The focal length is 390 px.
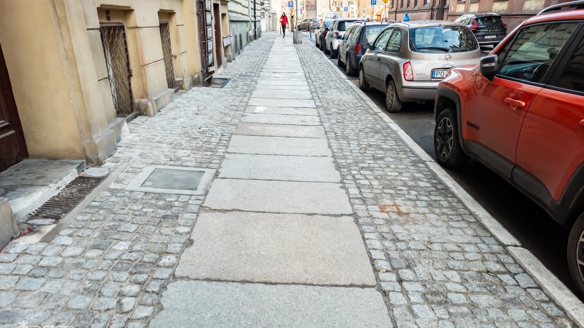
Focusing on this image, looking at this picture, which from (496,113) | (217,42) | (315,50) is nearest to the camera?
(496,113)

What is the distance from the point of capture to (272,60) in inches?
690

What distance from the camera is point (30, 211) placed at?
373 cm

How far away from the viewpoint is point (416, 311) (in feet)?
8.77

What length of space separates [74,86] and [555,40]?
5.09 metres

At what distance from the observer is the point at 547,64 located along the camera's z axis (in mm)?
3393

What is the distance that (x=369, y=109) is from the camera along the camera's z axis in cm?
856

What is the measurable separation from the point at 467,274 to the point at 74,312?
2.84m

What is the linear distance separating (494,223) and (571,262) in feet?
3.27

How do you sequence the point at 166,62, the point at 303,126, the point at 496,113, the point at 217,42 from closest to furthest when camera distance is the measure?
the point at 496,113 < the point at 303,126 < the point at 166,62 < the point at 217,42

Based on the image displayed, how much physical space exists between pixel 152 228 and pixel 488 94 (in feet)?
12.0

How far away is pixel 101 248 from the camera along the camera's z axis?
324 centimetres

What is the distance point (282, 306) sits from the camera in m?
2.68

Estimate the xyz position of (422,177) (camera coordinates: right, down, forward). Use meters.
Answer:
(1.66, 0.17, 4.95)

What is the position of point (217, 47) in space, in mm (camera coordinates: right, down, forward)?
(-2835, -4404, 14750)

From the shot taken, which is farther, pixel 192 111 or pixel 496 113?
pixel 192 111

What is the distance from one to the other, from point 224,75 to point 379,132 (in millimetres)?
7626

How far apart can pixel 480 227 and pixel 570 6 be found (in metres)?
2.13

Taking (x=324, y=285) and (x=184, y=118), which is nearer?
(x=324, y=285)

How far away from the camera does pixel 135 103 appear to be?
730cm

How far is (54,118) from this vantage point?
15.4ft

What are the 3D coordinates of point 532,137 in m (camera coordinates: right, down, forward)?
(2.03, -0.22, 3.29)
